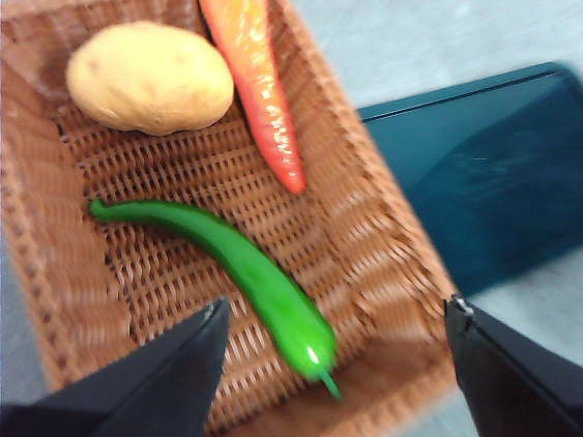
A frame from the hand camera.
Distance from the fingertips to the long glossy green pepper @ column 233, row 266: 14.7 centimeters.
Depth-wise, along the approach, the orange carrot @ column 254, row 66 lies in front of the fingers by 20.2 centimeters.
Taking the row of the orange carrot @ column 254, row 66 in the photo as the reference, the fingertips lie below it.
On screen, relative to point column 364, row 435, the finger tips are higher.
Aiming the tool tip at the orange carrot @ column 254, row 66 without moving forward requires 5.4 centimeters left and 5.6 centimeters up.
